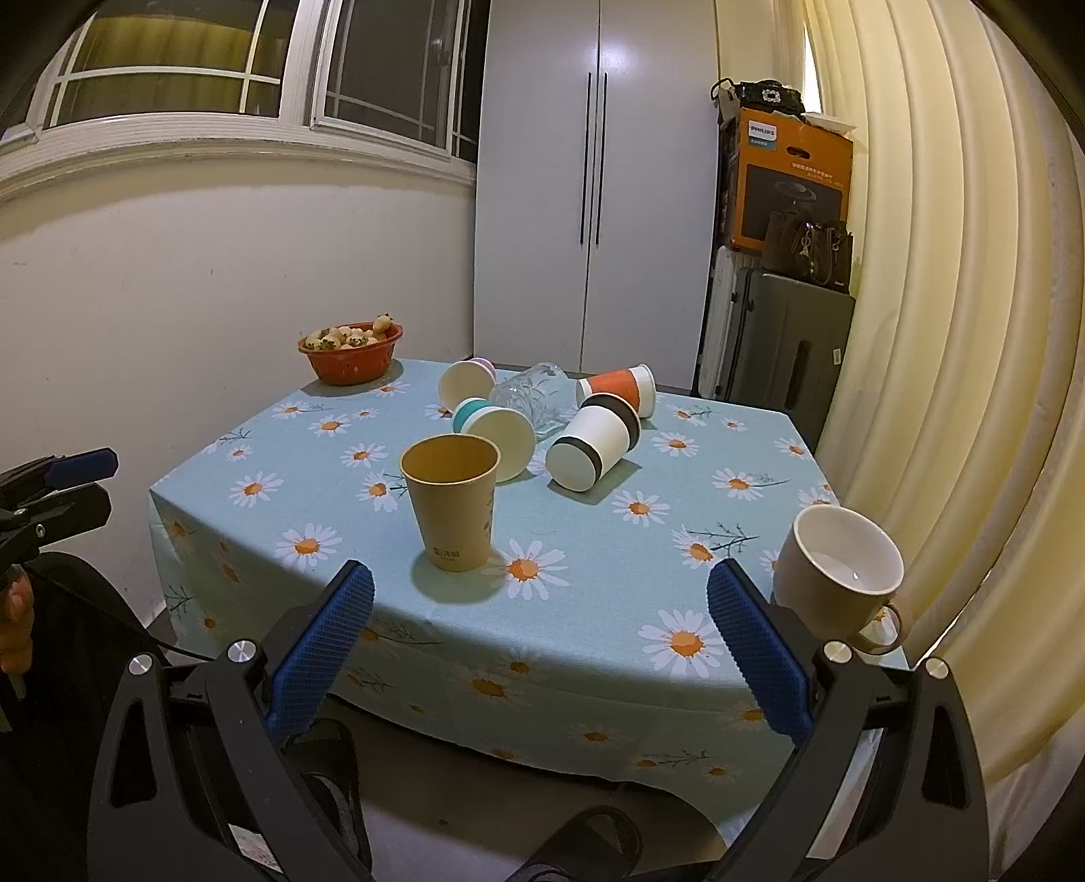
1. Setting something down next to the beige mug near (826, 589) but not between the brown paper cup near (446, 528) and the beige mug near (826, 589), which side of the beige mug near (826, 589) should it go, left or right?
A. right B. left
A.
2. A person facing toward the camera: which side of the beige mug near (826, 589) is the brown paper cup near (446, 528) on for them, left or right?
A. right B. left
A.
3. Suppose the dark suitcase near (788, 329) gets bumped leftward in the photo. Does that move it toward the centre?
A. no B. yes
B.
